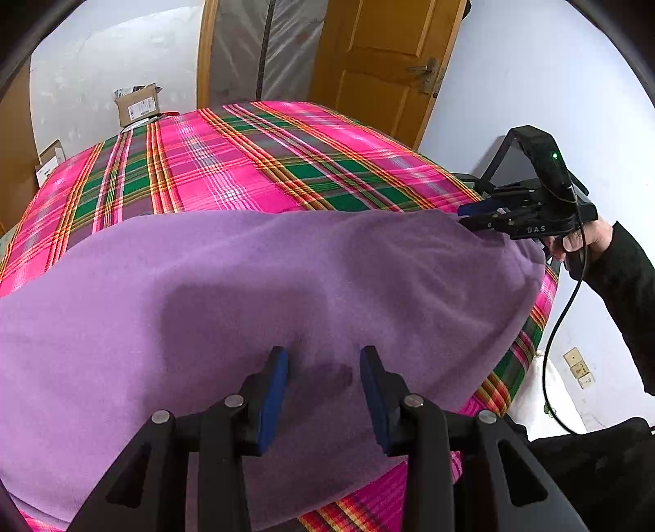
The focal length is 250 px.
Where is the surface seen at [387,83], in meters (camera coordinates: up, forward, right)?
(0.981, 0.886, 0.296)

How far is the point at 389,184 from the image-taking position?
0.997 feet

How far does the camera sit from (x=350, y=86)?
1.089 metres

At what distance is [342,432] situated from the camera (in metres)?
0.109

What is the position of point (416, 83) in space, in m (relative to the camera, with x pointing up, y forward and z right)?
(0.879, 0.762, 0.394)

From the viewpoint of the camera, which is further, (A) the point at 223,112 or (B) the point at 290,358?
(A) the point at 223,112

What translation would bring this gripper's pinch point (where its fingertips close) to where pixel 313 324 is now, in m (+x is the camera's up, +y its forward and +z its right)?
(0.014, 0.008, -0.006)

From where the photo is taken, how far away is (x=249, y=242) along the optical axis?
0.165 m

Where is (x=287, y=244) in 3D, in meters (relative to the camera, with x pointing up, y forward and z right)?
(0.030, 0.174, -0.026)

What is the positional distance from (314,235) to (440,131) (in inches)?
48.43

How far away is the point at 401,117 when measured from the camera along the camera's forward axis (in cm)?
92.2

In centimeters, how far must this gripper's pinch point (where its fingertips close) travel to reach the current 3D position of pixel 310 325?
1.7

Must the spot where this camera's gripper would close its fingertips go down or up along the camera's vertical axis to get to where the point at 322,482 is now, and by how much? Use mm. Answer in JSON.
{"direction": "down", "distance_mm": 56}

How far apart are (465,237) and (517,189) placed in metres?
0.121

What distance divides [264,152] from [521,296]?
357 millimetres

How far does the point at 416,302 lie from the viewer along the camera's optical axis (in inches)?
6.53

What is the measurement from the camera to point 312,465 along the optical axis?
0.096 metres

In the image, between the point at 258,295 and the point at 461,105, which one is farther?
the point at 461,105

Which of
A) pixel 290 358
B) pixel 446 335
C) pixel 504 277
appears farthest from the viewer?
pixel 504 277

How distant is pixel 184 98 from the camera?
2.784ft

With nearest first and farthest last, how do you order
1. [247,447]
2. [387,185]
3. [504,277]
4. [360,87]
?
[247,447] < [504,277] < [387,185] < [360,87]

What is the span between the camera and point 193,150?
0.294 meters

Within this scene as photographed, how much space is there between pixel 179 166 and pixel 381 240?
0.270 meters

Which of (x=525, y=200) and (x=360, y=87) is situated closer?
(x=525, y=200)

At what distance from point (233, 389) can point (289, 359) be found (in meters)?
0.033

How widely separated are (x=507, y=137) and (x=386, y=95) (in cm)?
60.2

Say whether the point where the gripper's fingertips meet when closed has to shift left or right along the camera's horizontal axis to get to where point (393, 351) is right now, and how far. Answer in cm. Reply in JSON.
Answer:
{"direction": "right", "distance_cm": 4.1}
